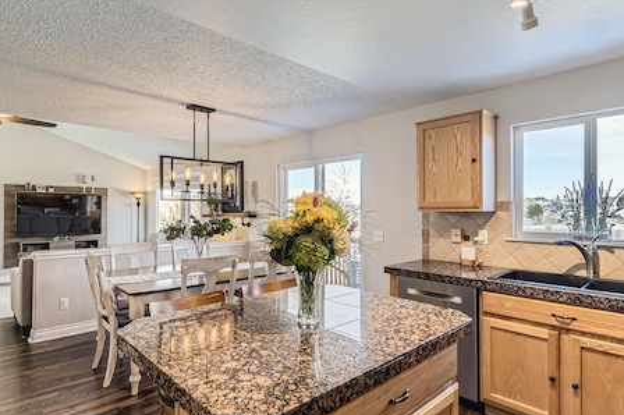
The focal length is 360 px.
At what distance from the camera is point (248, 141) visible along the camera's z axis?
523 centimetres

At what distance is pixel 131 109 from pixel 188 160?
2.56 feet

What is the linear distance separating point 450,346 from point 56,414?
259cm

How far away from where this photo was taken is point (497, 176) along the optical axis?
3018 millimetres

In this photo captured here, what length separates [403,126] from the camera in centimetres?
371

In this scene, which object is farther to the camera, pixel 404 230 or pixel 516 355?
pixel 404 230

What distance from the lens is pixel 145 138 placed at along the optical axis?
22.1 feet

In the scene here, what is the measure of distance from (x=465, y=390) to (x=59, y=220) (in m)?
8.36

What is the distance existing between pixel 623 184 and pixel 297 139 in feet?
10.9

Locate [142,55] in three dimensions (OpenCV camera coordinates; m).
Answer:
(-1.11, -1.00, 2.27)

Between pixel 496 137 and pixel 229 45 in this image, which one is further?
pixel 496 137

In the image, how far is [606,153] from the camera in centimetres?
263

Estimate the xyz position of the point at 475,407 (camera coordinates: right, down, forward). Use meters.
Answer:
(1.13, 1.39, 2.60)

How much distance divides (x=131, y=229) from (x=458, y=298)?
8532mm

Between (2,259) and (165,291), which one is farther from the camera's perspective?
(2,259)

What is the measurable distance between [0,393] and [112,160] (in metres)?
7.03

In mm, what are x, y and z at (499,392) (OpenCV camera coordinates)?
(1196, 1190, 2415)

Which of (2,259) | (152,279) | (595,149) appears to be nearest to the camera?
(595,149)

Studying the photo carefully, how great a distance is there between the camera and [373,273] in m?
3.89

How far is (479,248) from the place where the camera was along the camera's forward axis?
3.08 meters

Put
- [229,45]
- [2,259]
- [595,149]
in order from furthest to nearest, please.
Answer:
1. [2,259]
2. [595,149]
3. [229,45]

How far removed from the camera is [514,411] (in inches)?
93.0

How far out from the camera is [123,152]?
26.3 ft
